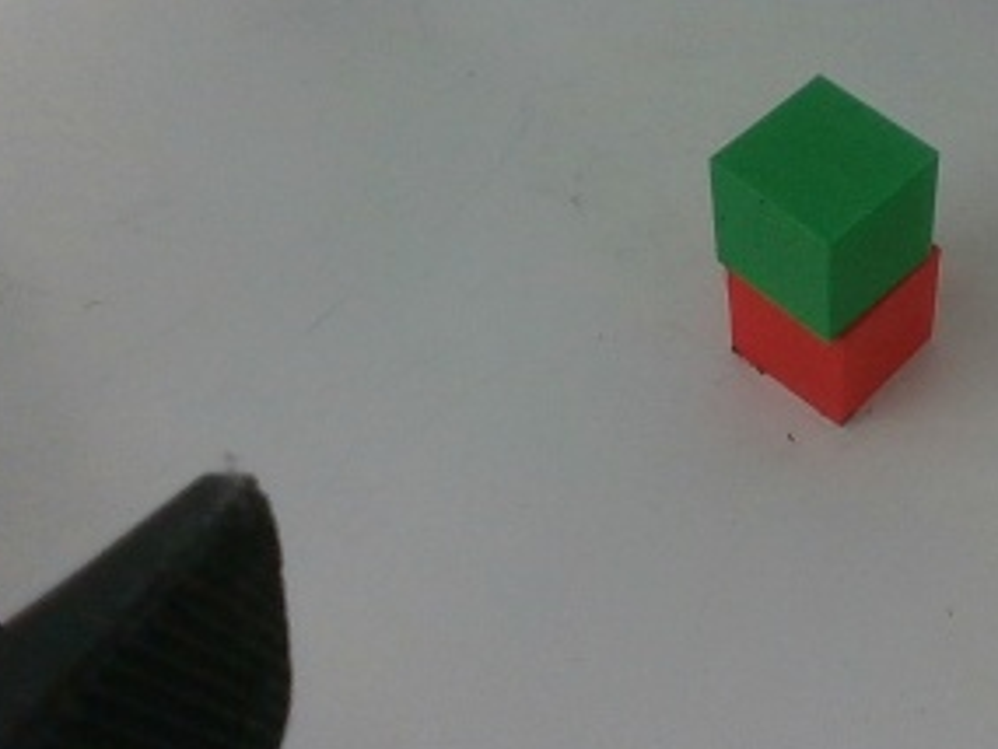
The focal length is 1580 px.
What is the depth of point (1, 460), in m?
0.536
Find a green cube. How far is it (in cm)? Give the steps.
Position in the image: (828, 176)
Endpoints: (735, 140), (913, 270)
Size in pixels = √((913 - 735)² + (270 - 140)²) = 220 px
Physical size ≈ 7.1 cm
Distance from the camera = focal length · physical size / size in pixels = 1580 · 7.1 / 220 = 51.0 cm
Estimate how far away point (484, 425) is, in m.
0.535
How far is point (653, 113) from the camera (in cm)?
62.6
